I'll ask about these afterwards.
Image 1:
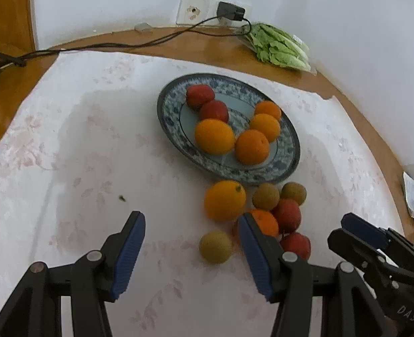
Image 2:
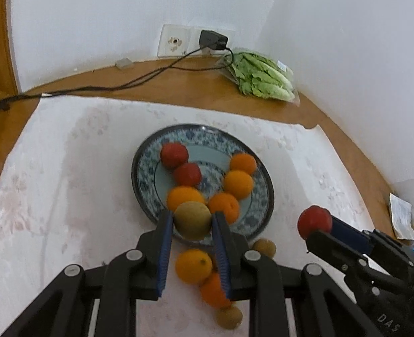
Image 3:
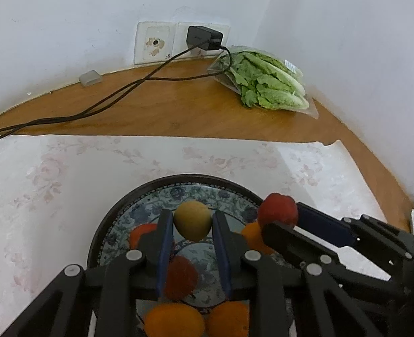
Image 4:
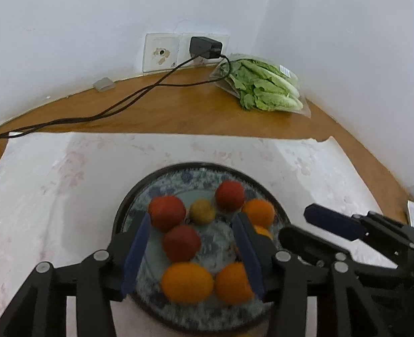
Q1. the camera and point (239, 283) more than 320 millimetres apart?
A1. no

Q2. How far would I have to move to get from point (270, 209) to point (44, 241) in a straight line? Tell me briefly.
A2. 216 millimetres

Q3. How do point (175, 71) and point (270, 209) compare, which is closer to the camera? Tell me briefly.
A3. I'd say point (270, 209).

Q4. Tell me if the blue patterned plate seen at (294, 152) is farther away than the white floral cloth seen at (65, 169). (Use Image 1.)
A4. yes

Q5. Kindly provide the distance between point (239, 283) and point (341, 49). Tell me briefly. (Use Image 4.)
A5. Roughly 612 millimetres in a straight line.

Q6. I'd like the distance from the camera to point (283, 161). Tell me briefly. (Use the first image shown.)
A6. Estimated at 220 millimetres.

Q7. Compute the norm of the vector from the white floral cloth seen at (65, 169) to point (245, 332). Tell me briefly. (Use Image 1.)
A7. Approximately 202 millimetres.

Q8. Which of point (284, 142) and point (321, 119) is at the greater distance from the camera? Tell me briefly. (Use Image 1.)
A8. Farther: point (321, 119)

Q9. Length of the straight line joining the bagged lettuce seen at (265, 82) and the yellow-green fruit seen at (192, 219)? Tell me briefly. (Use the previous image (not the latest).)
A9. About 319 millimetres apart.

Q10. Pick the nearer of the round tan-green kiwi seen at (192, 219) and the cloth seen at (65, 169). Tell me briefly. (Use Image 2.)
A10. That's the round tan-green kiwi.

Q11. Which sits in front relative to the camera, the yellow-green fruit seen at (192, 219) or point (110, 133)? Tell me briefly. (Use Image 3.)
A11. I'd say the yellow-green fruit seen at (192, 219).

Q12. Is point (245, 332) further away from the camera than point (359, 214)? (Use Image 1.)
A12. no

